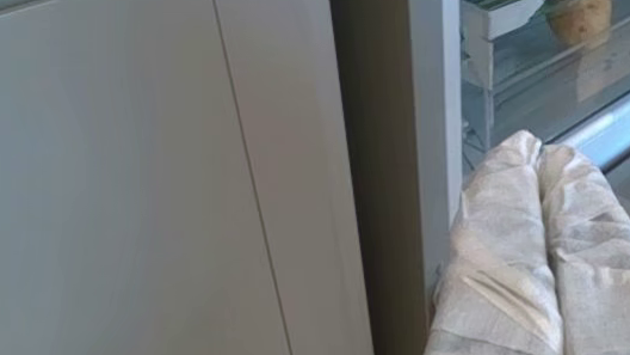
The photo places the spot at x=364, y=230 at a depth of 58.9 centimeters.
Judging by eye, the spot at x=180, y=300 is 46.9 centimeters from the camera.
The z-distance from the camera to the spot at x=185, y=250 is 45.6 centimeters.
